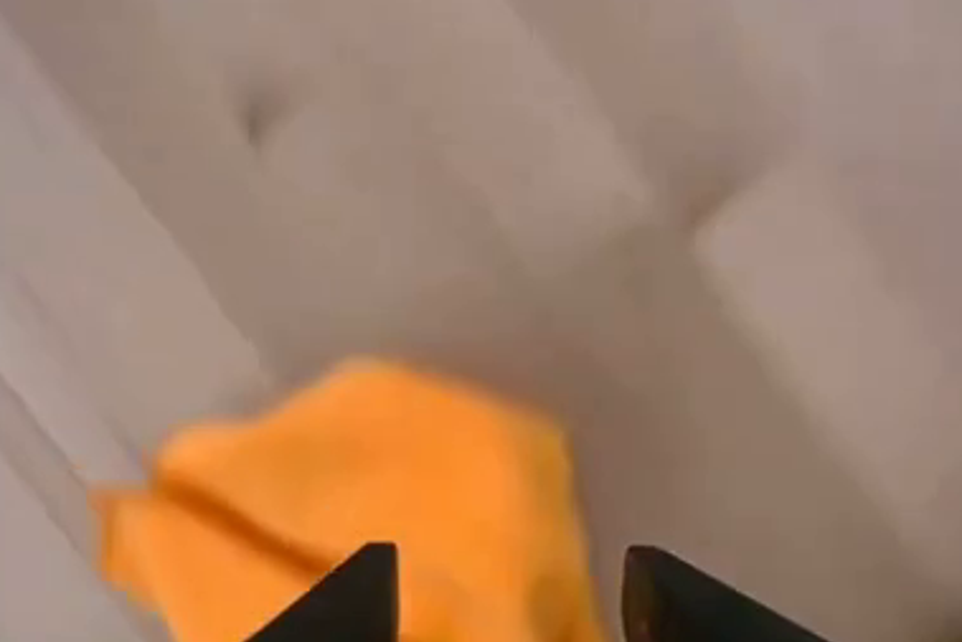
Q: how far left or right do the fingers have to go to be in line with the orange towel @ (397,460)
Roughly is fine.
A: 3 centimeters to the left.
Q: How far to go forward till I'm level with the orange towel? Roughly is fine.
A: 16 centimeters.
